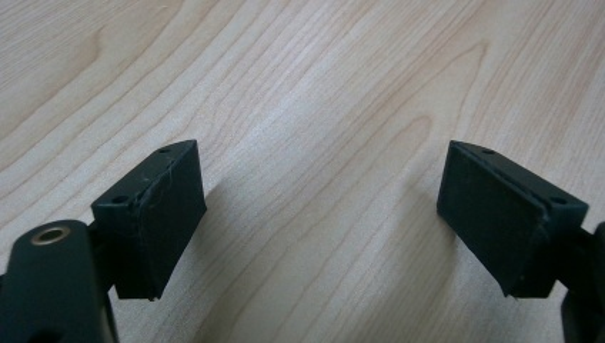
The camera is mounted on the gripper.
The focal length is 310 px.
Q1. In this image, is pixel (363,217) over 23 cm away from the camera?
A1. No.

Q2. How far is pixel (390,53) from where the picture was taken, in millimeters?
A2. Somewhere near 130 mm.

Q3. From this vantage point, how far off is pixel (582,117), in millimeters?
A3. Pixel (582,117) sits about 120 mm away.

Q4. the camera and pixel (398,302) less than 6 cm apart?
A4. No.

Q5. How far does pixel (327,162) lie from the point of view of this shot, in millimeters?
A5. 111 mm, roughly.

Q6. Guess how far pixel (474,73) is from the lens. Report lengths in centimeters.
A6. Estimated at 12.7 cm.

